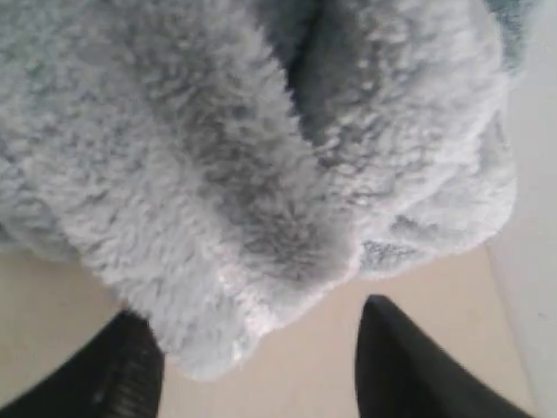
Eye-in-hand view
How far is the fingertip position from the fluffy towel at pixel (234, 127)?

It's 5.1 centimeters.

